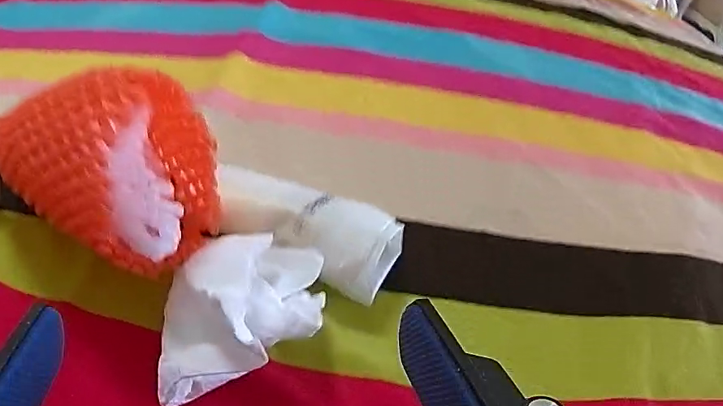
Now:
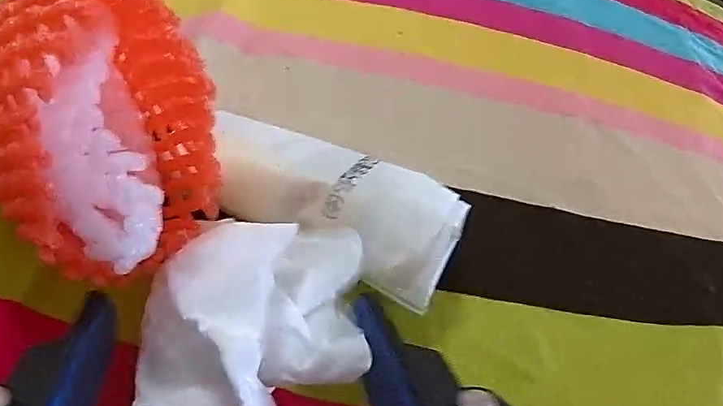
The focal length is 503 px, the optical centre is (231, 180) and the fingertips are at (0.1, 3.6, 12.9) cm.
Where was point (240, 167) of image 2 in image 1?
[234, 201]
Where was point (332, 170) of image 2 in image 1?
[300, 202]
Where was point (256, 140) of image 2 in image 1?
[246, 183]
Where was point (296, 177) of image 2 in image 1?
[274, 207]
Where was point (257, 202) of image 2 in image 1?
[246, 224]
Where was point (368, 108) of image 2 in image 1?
[338, 161]
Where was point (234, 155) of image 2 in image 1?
[230, 193]
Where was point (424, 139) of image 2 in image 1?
[380, 183]
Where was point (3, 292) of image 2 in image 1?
[55, 295]
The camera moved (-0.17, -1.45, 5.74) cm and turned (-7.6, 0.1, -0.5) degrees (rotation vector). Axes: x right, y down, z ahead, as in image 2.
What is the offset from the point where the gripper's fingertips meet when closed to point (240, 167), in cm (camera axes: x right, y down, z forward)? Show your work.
Same point in image 1: (234, 201)
Lens distortion: small
Corrected for the turn = (234, 201) rotated by (7.6, -0.1, 0.5) degrees = (233, 134)
Parallax in y = 134 - 167 = -33 px
Pixels from centre = 134 - 180 = -46 px
Depth = (focal length · move down - pixels from centre · move ahead) / parallax = (503 · (-1.45) - (-46) · 5.74) / (-33) = (-729.35 - (-264.04)) / (-33) = -465.31 / (-33) = 14.1 cm
Right of the camera = (x - centre x) · depth / focal length = (240 - 231) · 14.1 / 503 = 0.3 cm
Down from the camera = (y - centre y) · depth / focal length = (167 - 180) · 14.1 / 503 = -0.4 cm
Offset = (right, down, depth) - fingertips = (0.3, -0.4, 14.1) - (0.1, 3.6, 12.9) = (0.2, -4.0, 1.2) cm
Between the fingers? no
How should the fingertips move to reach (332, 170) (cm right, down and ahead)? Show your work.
Same point in image 1: (300, 202)
Lens distortion: small
Corrected for the turn = (300, 202) rotated by (7.6, -0.1, 0.5) degrees = (299, 136)
Parallax in y = 136 - 170 = -34 px
Pixels from centre = 136 - 180 = -44 px
Depth = (focal length · move down - pixels from centre · move ahead) / parallax = (503 · (-1.45) - (-44) · 5.74) / (-34) = (-729.35 - (-252.56)) / (-34) = -476.79 / (-34) = 14.0 cm
Right of the camera = (x - centre x) · depth / focal length = (332 - 231) · 14.0 / 503 = 2.8 cm
Down from the camera = (y - centre y) · depth / focal length = (170 - 180) · 14.0 / 503 = -0.3 cm
Offset = (right, down, depth) - fingertips = (2.8, -0.3, 14.0) - (0.1, 3.6, 12.9) = (2.7, -3.9, 1.1) cm
Between the fingers? no
